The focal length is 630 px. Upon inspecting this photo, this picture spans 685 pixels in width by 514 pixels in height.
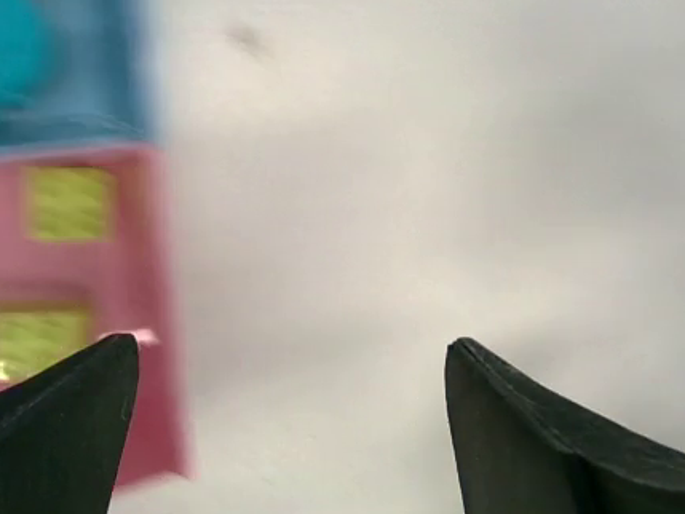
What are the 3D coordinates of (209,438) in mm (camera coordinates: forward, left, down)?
(357, 77, 106)

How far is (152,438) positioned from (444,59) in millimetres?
262

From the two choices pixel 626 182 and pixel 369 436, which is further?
pixel 626 182

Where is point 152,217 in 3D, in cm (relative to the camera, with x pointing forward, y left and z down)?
(23.5, 7.2, -1.5)

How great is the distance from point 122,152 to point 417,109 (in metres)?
0.198

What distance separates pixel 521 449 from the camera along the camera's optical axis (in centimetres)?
9.5

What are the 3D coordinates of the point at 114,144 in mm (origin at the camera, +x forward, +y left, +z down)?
(218, 81, -40)

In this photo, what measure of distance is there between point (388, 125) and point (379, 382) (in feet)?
0.547

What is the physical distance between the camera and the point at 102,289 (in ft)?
0.970

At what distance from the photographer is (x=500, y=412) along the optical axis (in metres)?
0.104

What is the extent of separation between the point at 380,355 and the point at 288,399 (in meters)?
0.069

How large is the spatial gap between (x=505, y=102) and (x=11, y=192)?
0.289m

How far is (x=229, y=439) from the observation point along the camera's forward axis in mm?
364

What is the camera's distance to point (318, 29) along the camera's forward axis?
1.055 feet

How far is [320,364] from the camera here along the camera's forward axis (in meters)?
0.384

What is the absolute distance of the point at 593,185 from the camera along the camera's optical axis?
468 mm

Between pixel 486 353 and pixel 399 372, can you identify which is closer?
pixel 486 353

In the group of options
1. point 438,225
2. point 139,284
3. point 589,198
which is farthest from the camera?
point 589,198

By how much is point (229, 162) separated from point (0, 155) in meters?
0.126

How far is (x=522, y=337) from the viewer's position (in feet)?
1.565

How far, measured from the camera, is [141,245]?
0.262 meters

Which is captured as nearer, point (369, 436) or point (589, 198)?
point (369, 436)

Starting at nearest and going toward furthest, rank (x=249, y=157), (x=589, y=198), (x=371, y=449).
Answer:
(x=249, y=157)
(x=371, y=449)
(x=589, y=198)
